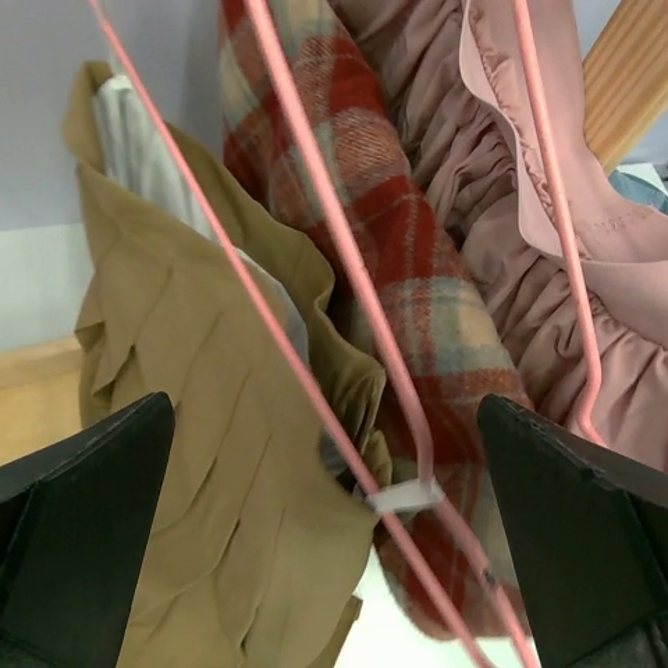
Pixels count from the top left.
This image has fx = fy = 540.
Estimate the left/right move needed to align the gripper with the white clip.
right by 23 mm
